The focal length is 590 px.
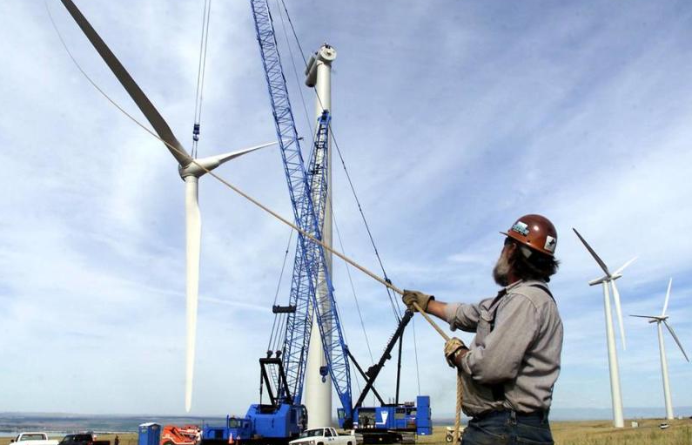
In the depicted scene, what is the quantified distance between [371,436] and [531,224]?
41.3 m

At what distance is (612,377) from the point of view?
51.9 m

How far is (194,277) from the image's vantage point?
1682cm

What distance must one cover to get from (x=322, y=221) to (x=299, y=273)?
560cm

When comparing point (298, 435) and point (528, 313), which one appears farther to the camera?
point (298, 435)

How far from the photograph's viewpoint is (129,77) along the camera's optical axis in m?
15.8

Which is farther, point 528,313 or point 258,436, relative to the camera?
point 258,436

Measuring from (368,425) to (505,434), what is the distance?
48890mm

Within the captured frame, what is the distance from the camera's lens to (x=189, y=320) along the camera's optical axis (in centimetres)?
1671

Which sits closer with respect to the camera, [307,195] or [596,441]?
[596,441]

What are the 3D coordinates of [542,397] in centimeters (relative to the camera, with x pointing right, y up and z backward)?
(106, -94, -322)

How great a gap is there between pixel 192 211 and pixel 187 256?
1379 mm

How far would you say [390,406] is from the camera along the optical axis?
47401 mm

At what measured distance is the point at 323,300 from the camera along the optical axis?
2258 inches

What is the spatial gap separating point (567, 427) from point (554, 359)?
79.7 metres

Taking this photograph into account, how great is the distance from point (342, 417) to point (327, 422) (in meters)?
1.77

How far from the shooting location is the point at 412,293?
428 cm

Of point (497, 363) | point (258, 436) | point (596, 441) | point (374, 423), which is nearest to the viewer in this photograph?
point (497, 363)

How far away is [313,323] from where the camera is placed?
57410 mm

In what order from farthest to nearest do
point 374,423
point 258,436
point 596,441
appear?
point 374,423 > point 258,436 > point 596,441

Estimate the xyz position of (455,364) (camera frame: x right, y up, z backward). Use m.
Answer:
(0.62, -0.80, -3.35)

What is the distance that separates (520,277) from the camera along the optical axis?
3659 millimetres

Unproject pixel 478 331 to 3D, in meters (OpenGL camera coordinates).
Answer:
(0.76, -0.62, -3.41)
